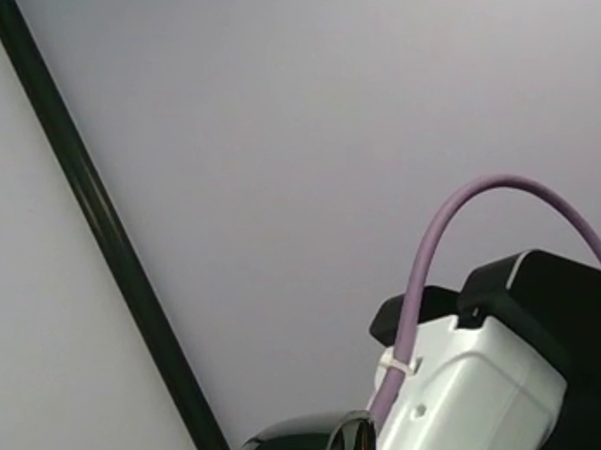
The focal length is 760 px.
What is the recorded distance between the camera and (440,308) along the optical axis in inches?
12.73

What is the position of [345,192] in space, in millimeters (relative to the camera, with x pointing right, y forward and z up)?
(57, 917, 39)

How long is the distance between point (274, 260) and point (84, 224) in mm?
272

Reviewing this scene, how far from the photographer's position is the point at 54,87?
1106 mm

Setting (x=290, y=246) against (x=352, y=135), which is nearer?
(x=352, y=135)

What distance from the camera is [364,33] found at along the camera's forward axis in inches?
34.20

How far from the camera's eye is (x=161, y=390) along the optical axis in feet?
3.49

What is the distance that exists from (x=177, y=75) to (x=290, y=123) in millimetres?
171

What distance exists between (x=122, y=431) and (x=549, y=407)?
80.7 centimetres

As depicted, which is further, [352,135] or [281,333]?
[281,333]

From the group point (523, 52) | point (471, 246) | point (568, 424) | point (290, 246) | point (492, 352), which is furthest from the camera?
point (290, 246)

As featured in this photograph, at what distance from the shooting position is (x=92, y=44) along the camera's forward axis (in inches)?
41.92

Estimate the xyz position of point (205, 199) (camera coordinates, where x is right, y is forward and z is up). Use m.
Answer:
(-0.118, 1.021, 0.032)

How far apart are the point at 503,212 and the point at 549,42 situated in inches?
7.52

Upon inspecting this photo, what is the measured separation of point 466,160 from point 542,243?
5.00 inches

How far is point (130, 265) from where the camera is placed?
108.1 cm

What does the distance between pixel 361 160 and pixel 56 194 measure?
418 mm

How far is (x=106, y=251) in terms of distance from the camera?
1.08 metres

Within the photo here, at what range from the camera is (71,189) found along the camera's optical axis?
1.08m

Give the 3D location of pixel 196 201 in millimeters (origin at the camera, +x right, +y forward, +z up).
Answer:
(-130, 1028, 30)

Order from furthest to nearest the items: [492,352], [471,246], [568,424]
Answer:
[471,246], [568,424], [492,352]

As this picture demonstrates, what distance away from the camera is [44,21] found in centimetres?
109.8

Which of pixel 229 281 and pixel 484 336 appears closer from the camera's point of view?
pixel 484 336
